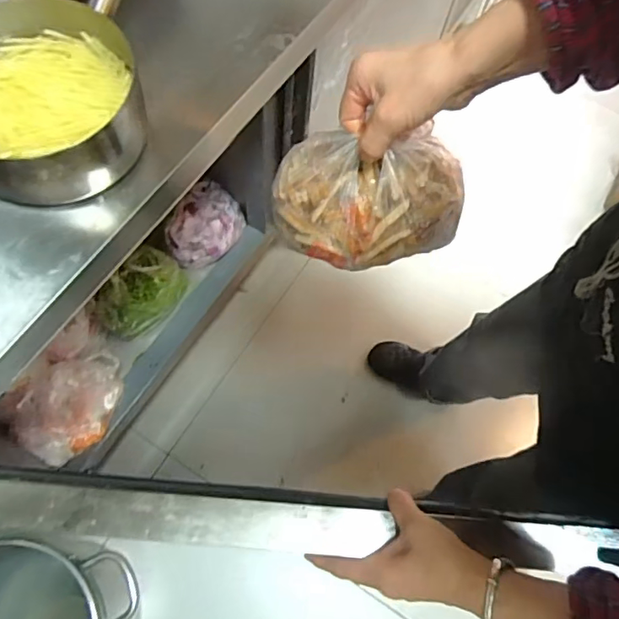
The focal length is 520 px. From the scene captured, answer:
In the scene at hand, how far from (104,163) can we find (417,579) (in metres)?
0.481

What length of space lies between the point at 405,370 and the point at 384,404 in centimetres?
9.6

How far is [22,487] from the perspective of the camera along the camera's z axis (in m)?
0.470

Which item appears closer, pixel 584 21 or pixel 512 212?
pixel 584 21

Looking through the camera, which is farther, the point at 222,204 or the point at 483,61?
the point at 222,204

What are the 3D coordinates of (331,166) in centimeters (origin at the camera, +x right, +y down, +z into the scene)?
(1.9, -12.3, 45.1)

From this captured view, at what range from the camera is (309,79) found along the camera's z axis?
78.6cm

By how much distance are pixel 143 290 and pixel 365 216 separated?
673 millimetres

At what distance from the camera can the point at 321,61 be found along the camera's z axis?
770mm

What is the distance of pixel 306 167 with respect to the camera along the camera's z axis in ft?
1.530

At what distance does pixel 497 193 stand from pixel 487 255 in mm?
193

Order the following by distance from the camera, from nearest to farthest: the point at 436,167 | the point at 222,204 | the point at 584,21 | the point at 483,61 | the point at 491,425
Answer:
1. the point at 584,21
2. the point at 483,61
3. the point at 436,167
4. the point at 222,204
5. the point at 491,425

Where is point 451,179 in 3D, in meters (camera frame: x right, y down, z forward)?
(0.125, -0.114, 0.459)

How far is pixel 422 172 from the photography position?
450 millimetres

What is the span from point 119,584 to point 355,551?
58.6cm

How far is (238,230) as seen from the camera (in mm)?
1135

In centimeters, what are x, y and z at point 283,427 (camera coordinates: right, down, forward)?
(-6.1, 27.9, 123.1)

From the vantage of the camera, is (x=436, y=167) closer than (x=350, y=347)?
Yes

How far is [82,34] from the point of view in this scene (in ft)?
1.728

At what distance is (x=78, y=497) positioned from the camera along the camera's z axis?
46.2cm

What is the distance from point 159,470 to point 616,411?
3.255 feet

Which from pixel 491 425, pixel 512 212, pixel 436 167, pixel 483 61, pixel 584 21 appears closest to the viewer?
pixel 584 21

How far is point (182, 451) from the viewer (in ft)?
3.817
